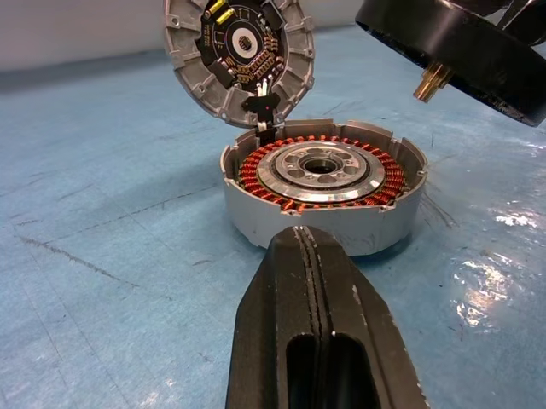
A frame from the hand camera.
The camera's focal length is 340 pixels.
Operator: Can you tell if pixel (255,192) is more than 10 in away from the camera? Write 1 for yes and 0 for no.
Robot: 0
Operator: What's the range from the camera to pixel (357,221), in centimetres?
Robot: 12.5 cm
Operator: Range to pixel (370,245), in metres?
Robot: 0.132 m
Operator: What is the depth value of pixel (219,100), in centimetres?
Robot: 15.9 cm
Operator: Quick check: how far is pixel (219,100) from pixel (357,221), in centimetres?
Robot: 8.7 cm
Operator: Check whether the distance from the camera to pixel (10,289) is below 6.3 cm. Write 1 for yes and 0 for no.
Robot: 0
